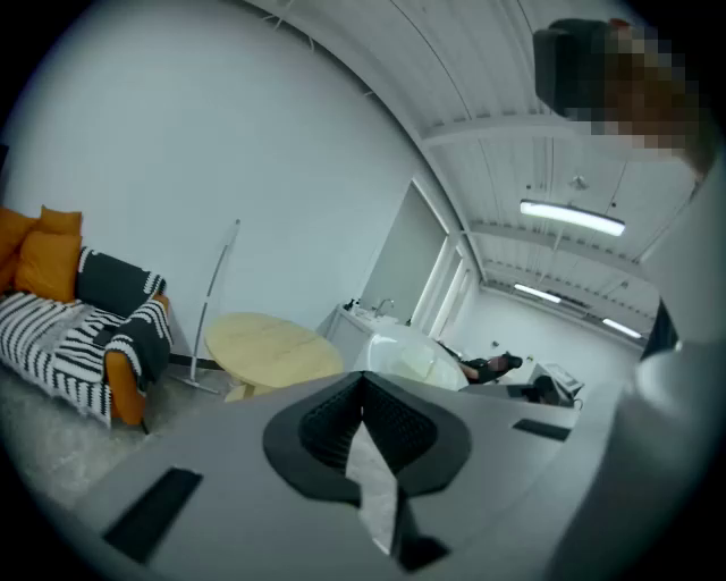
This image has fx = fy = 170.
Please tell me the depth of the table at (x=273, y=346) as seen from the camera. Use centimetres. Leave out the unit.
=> 62
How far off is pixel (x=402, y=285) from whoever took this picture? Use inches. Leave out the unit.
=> 88
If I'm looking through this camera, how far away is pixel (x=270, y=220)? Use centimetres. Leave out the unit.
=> 102
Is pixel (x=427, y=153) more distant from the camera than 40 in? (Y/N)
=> Y
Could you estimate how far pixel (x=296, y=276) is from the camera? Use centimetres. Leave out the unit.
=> 126
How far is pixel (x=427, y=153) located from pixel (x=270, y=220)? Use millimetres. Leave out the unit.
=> 1752
